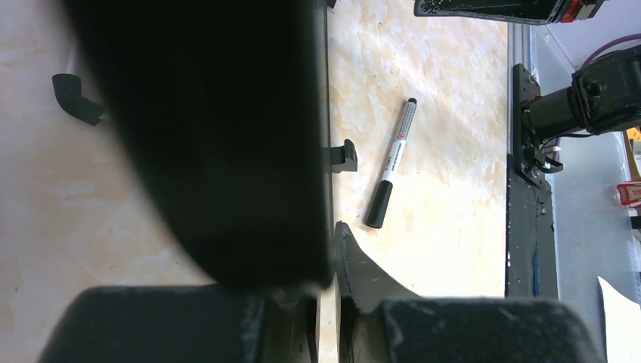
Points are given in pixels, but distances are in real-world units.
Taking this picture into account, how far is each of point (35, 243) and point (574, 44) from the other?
89.2 cm

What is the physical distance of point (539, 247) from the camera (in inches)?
16.63

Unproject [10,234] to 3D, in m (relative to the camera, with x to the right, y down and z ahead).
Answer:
(-0.132, 0.022, 0.135)

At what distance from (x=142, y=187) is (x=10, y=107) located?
62 millimetres

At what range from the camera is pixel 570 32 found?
0.661m

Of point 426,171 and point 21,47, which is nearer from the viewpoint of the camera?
point 21,47

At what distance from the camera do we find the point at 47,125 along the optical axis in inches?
5.89

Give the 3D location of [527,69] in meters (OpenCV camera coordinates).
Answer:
(0.335, -0.186, 0.536)

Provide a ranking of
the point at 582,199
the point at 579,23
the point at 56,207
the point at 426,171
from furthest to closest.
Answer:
the point at 579,23, the point at 582,199, the point at 426,171, the point at 56,207

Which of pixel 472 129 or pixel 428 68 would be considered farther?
pixel 472 129

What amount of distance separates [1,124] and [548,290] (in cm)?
53.0

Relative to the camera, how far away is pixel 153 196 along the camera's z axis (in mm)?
170

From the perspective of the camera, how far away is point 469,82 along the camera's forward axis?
412 mm

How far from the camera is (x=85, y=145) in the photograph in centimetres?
15.6

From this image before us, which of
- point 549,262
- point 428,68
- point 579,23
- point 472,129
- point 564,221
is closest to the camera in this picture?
point 428,68

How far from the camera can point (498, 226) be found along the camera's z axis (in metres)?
0.377

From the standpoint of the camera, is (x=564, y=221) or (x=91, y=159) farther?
(x=564, y=221)

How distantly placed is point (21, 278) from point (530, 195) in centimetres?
50.5

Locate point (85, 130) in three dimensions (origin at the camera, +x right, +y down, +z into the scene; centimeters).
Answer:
(-11.8, -2.5, 15.8)

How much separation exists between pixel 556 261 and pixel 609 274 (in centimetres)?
21.8

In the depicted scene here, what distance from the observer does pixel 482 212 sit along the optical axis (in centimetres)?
36.3

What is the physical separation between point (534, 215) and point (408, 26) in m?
0.298

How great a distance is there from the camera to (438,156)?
0.336 metres
